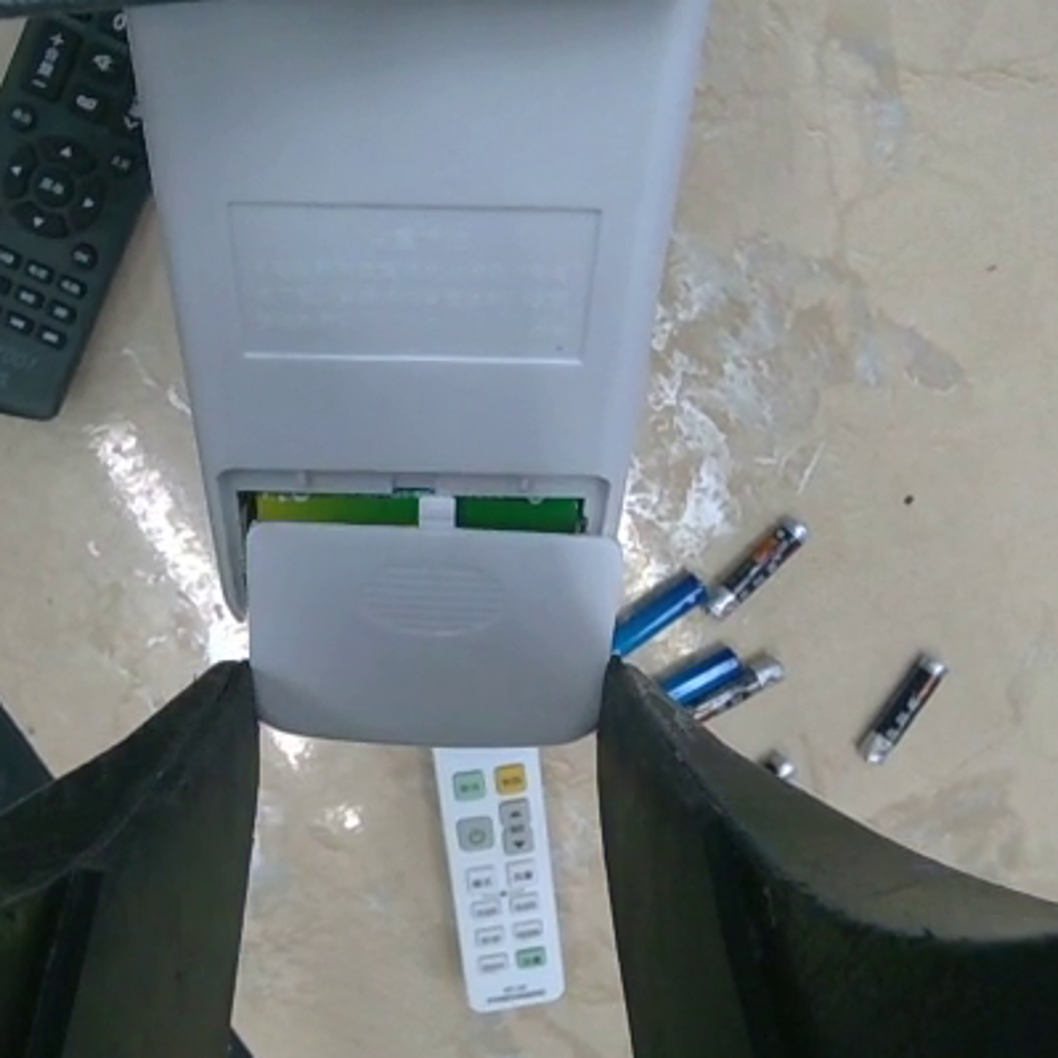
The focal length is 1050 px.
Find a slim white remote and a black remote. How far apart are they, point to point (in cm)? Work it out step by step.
Slim white remote: at (486, 786), depth ≈ 34.7 cm
Black remote: at (43, 216), depth ≈ 29.1 cm
Offset in the image plane ≈ 21.4 cm
Depth offset = 34.7 - 29.1 = 5.6 cm
Total distance = sqrt(offset in the image plane^2 + depth offset^2) = sqrt(21.4^2 + 5.6^2) = 22.1 cm
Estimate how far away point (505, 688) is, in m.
0.140
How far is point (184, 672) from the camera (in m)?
0.350
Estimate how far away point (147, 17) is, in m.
0.092
